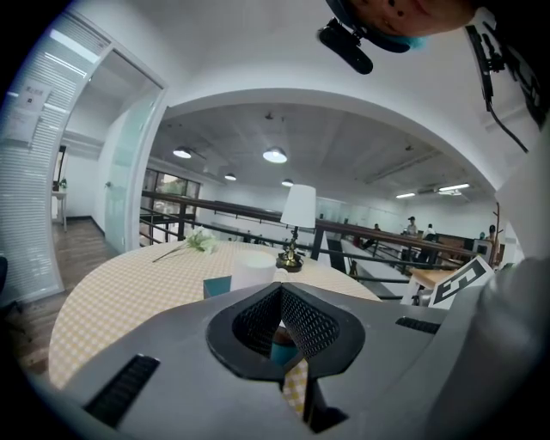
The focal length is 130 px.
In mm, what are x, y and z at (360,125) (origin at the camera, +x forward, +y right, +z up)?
(2413, 1969, 2237)

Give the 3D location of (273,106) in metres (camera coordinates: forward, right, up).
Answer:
(2.282, -0.101, 2.437)

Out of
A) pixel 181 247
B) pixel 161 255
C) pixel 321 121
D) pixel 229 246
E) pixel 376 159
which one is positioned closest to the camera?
pixel 161 255

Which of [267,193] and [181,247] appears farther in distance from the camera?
[267,193]

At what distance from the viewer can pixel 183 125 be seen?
286.2 cm

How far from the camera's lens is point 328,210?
586.0cm

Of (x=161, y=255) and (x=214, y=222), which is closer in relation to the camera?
(x=161, y=255)

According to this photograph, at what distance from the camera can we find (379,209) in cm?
536.5

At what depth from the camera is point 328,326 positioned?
0.172 ft

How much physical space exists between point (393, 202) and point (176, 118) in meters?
9.06

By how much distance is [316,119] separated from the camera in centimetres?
255.4

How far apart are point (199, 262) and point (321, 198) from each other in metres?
5.90

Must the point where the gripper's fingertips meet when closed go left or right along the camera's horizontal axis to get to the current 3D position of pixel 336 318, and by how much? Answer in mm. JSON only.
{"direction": "right", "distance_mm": 20}

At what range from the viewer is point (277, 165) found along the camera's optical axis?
536.7 centimetres

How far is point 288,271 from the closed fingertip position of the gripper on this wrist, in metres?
0.46

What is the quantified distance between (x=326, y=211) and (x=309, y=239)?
4.948ft

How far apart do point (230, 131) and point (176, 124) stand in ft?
5.47

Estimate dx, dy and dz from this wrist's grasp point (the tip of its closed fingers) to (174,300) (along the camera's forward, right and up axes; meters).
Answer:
(0.122, -0.259, -0.143)

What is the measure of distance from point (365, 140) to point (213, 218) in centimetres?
680.3

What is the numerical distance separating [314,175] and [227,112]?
4.14m

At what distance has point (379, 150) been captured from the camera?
3076 millimetres

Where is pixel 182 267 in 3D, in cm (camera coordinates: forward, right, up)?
(37.6, -33.2, -17.0)

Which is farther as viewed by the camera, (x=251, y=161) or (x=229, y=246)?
(x=251, y=161)

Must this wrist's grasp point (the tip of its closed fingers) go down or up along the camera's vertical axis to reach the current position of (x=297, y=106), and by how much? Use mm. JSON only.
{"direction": "up", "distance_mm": 2438}

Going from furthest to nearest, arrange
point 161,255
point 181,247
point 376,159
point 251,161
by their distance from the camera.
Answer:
1. point 251,161
2. point 376,159
3. point 181,247
4. point 161,255

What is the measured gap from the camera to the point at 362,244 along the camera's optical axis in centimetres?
477.9

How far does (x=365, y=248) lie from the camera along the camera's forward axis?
4.55m
